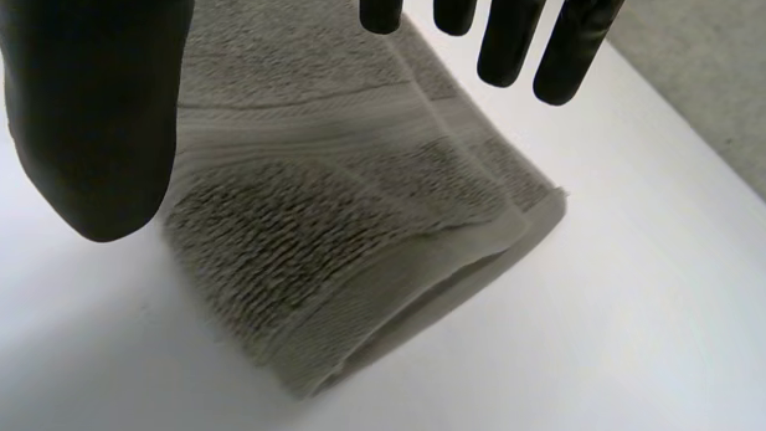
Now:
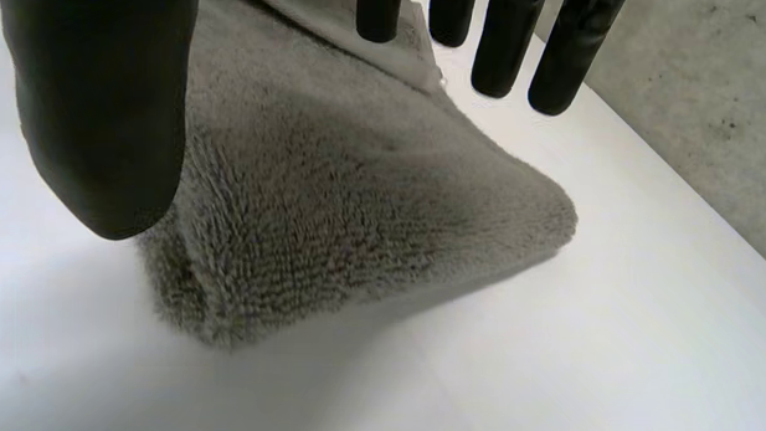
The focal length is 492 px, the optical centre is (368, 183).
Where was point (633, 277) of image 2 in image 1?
[522, 120]
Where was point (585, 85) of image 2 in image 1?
out of view
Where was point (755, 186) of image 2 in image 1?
[675, 45]
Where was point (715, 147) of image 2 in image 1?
[641, 7]
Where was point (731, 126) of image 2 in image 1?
out of view
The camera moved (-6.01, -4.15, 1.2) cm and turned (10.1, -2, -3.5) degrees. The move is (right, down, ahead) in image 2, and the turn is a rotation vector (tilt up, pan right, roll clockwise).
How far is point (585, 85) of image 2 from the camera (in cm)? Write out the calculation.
In image 1: out of view, so can't triangulate
Depth ~ 65.0 cm
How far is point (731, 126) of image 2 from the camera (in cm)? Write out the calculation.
In image 1: out of view, so can't triangulate
Depth ~ 55.4 cm
